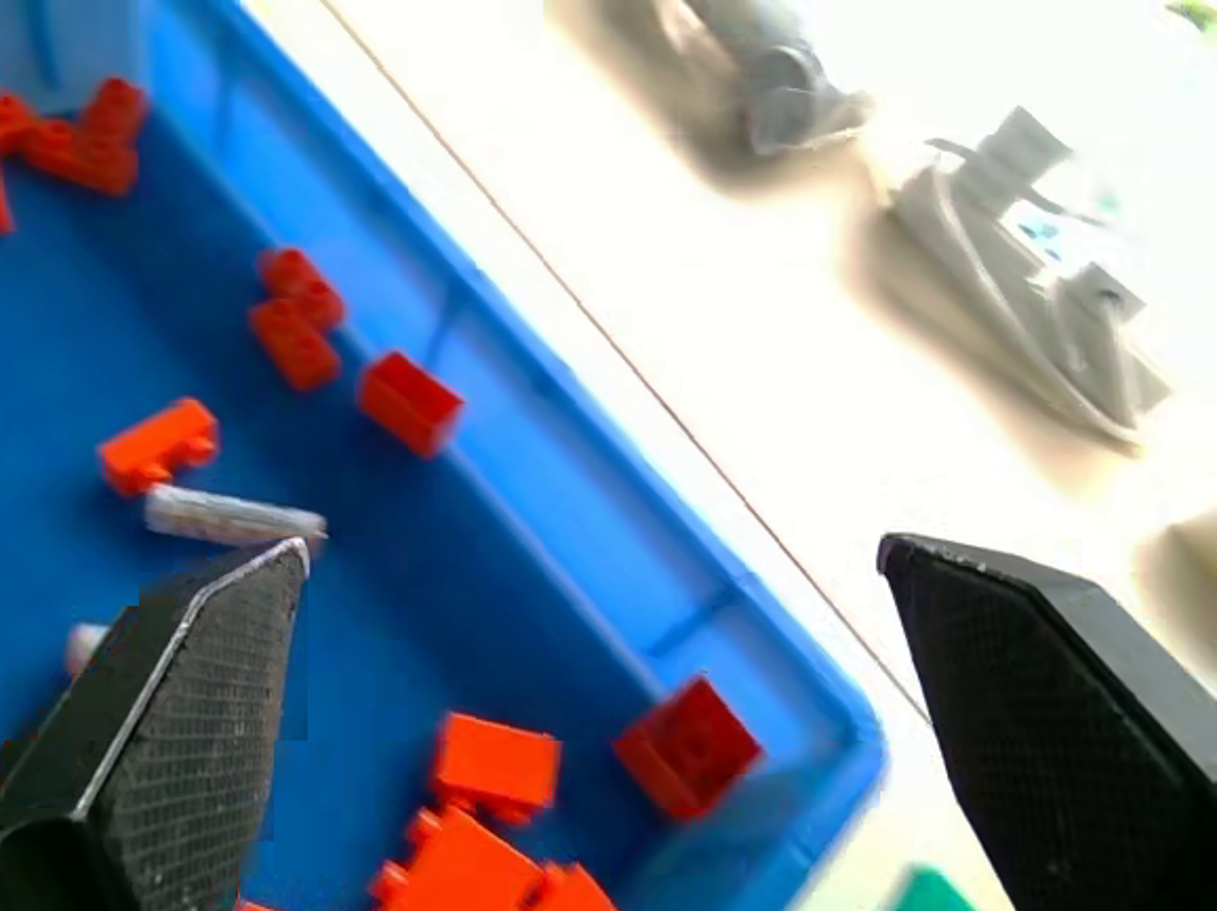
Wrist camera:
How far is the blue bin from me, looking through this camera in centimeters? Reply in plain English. I'd say 26.0 centimetres.
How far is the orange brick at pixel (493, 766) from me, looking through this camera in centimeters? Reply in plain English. I'd say 21.1 centimetres.
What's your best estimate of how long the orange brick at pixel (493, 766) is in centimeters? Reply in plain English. 3.1 centimetres end to end.
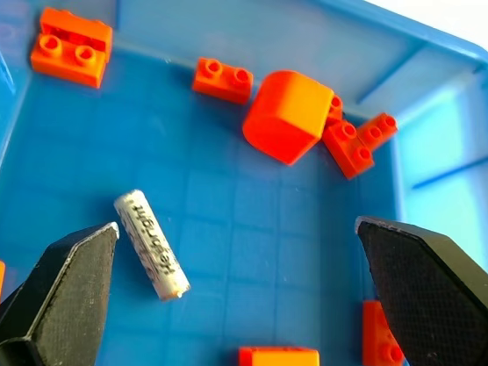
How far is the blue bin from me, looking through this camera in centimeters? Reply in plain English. I'd say 15.3 centimetres.
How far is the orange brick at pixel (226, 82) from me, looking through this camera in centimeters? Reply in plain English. I'd say 18.2 centimetres.
